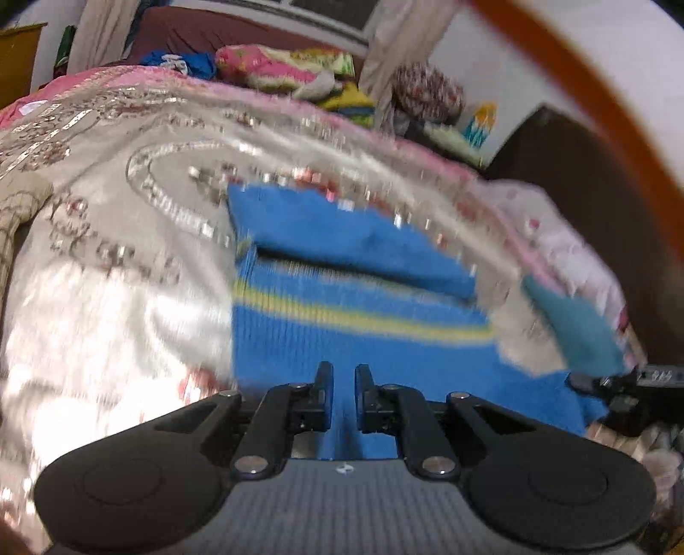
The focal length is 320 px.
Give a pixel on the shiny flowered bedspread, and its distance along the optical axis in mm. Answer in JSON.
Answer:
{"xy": [107, 299], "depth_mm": 193}

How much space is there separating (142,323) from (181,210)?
0.16 m

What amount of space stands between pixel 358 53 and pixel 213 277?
7.157 feet

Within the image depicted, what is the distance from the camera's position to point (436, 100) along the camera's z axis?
1672 millimetres

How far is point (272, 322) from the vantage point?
25.3 centimetres

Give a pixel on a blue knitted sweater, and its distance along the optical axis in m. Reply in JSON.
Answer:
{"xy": [342, 337], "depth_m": 0.277}

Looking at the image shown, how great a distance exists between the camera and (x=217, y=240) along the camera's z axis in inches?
11.77

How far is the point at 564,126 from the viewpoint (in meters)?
1.12

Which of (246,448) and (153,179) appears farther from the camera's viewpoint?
(153,179)

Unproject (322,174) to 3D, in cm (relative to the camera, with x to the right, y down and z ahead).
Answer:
(-4.2, -23.1, 56.9)

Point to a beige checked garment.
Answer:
(17, 214)

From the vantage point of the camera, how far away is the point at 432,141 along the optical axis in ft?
5.19

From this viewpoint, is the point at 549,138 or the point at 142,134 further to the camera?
the point at 549,138

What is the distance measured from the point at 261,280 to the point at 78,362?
0.561 feet

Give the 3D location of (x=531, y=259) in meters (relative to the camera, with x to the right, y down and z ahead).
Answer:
(0.559, -0.112, 0.835)

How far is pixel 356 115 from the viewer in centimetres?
166.6

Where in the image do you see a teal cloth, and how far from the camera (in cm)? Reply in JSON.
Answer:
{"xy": [573, 325], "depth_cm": 50.8}

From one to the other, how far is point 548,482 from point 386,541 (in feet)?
0.12

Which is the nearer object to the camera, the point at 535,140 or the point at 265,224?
the point at 265,224

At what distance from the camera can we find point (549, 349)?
18.94 inches

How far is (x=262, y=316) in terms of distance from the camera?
0.25 meters
